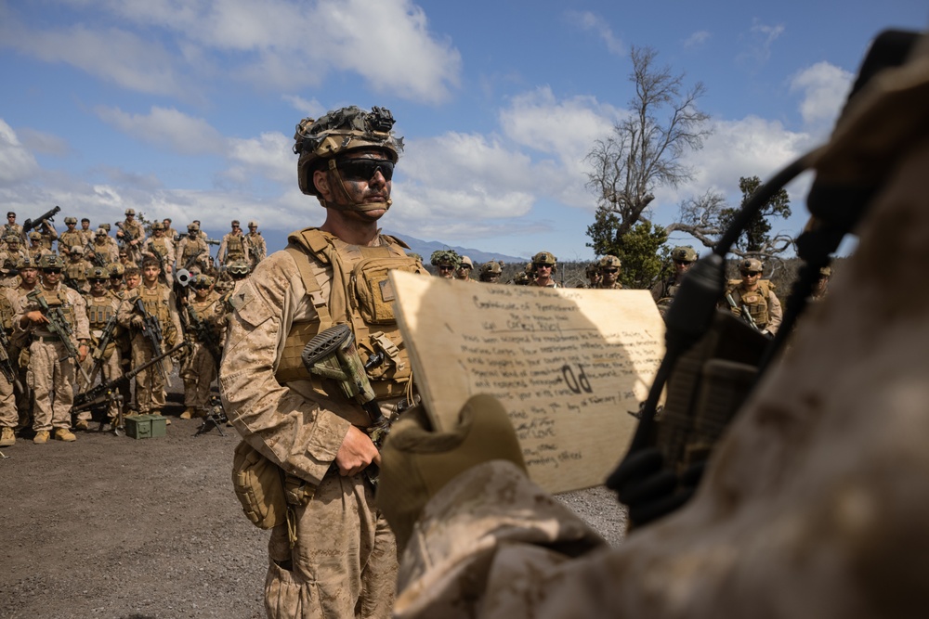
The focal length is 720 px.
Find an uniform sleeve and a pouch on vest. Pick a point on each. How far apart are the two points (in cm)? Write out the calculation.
Uniform sleeve: pixel (256, 380), depth ≈ 150.2 cm
Pouch on vest: pixel (258, 487), depth ≈ 154.1 cm
Gap across the image ≈ 23.4 cm
Depth gap = 154.1 - 150.2 = 3.9 cm
Straight-line distance = √(gap across the image² + depth gap²) = √(23.4² + 3.9²) = 23.7 cm
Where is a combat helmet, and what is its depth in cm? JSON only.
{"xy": [343, 141], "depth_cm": 166.1}
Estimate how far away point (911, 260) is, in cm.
51.6
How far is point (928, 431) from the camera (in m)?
0.48
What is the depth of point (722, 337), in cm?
78.0
